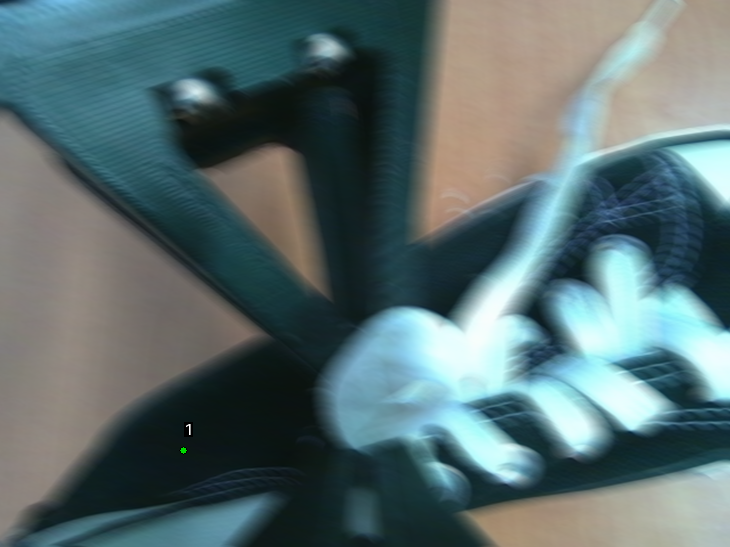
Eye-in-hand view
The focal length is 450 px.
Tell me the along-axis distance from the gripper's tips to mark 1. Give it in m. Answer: 0.025
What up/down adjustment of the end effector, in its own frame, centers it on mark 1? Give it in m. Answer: down: 0.031
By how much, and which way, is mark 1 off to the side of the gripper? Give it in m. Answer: left: 0.053
